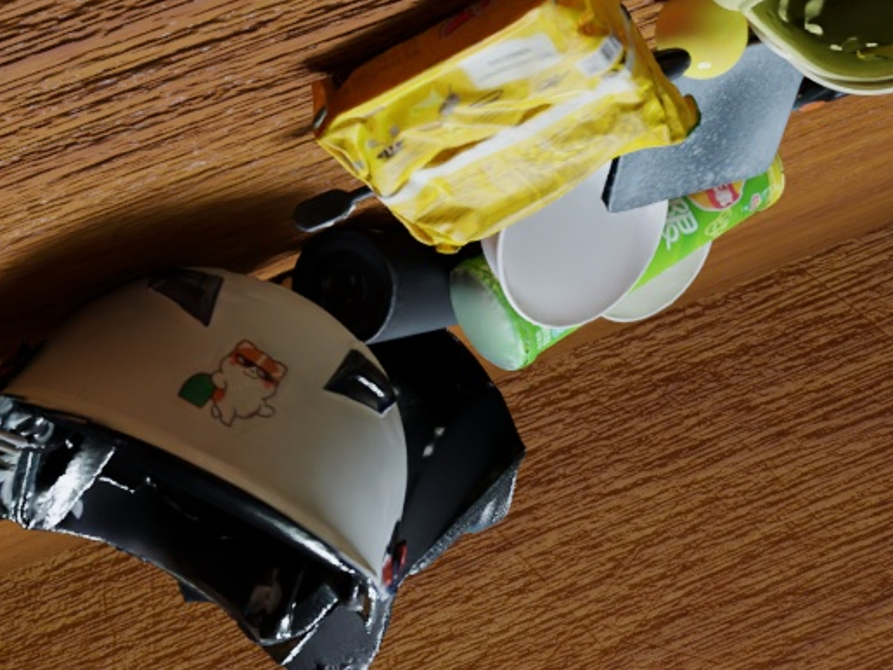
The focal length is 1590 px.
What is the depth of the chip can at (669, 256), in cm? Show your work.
Edges: (456, 324), (785, 184)
Physical span parallel to the image plane ~ 21.7 cm
Span in pixels = sqrt((785 - 456)**2 + (324 - 184)**2) = 358 px
Depth = focal length * physical span / span in pixels = 1590 * 21.7 / 358 = 96.4 cm
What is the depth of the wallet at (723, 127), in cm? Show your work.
Edges: (607, 180), (803, 85)
Physical span parallel to the image plane ~ 11.6 cm
Span in pixels = sqrt((803 - 607)**2 + (180 - 85)**2) = 218 px
Depth = focal length * physical span / span in pixels = 1590 * 11.6 / 218 = 84.6 cm
